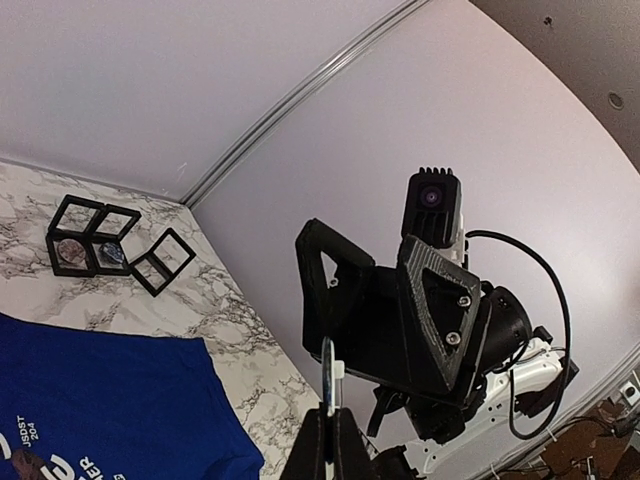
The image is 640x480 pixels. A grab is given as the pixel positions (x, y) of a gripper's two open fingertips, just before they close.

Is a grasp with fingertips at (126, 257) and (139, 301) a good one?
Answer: No

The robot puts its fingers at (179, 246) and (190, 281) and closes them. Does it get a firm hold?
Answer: No

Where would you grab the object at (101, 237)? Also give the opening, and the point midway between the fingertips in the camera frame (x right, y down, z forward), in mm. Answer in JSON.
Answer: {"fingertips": [[118, 217], [128, 257]], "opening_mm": 85, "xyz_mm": [-312, -15, 453]}

